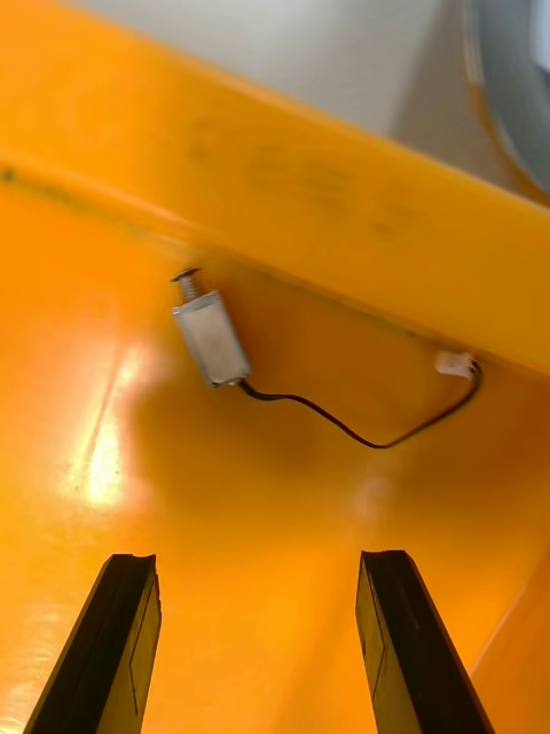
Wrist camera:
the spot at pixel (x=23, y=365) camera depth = 11.6 centimeters.
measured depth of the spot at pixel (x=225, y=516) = 12.8 centimeters.
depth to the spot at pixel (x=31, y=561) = 13.0 centimeters.
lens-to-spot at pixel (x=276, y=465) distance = 12.4 centimeters.
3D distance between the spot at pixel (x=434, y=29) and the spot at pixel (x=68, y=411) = 12.9 centimeters.
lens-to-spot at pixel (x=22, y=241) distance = 10.9 centimeters.
